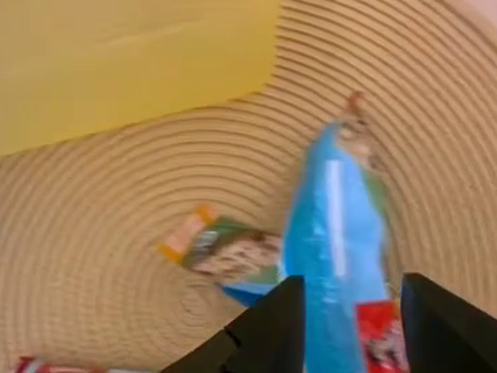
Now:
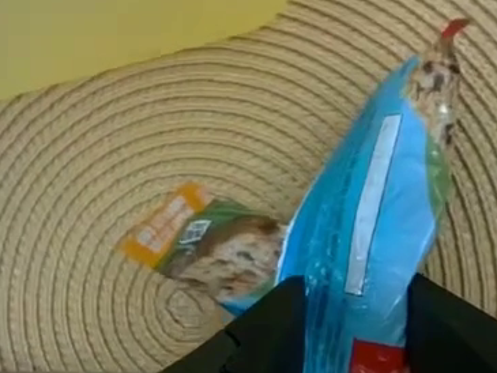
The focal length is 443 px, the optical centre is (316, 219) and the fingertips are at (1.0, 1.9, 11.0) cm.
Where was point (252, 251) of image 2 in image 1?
[247, 252]
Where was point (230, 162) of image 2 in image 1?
[228, 190]
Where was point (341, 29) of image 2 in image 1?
[310, 94]
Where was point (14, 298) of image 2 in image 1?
[55, 297]
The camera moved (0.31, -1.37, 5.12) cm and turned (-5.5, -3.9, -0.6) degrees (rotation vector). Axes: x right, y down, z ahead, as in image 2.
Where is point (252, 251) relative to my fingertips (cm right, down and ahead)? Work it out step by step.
In image 1: (247, 252)
Lens distortion: small
With the camera's turn undone = (247, 252) rotated by (5.5, 3.9, 0.6) degrees = (278, 209)
Disparity in y = 209 - 251 = -42 px
Pixels from centre = 209 - 219 = -10 px
Depth = (focal length × move down - pixels from centre × move ahead) / disparity = (443 × (-1.37) - (-10) × 5.12) / (-42) = (-606.91 - (-51.2)) / (-42) = -555.71 / (-42) = 13.2 cm
Right of the camera = (x - centre x) × depth / focal length = (252 - 316) × 13.2 / 443 = -1.9 cm
Down from the camera = (y - centre y) × depth / focal length = (251 - 219) × 13.2 / 443 = 1.0 cm
Offset = (right, down, depth) - fingertips = (-1.9, 1.0, 13.2) - (1.0, 1.9, 11.0) = (-2.9, -0.9, 2.2) cm
Between the fingers? no
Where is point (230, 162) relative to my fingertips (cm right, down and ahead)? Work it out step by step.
In image 1: (228, 190)
Lens distortion: small
With the camera's turn undone = (228, 190) rotated by (5.5, 3.9, 0.6) degrees = (259, 147)
Disparity in x = 259 - 230 = 29 px
Pixels from centre = 259 - 316 = -57 px
Depth = (focal length × move right - pixels from centre × move ahead) / disparity = (443 × 0.31 - (-57) × 5.12) / 29 = (137.33 - (-291.84)) / 29 = 429.17 / 29 = 14.8 cm
Right of the camera = (x - centre x) × depth / focal length = (230 - 316) × 14.8 / 443 = -2.9 cm
Down from the camera = (y - centre y) × depth / focal length = (162 - 219) × 14.8 / 443 = -1.9 cm
Offset = (right, down, depth) - fingertips = (-2.9, -1.9, 14.8) - (1.0, 1.9, 11.0) = (-3.9, -3.8, 3.8) cm
Between the fingers? no
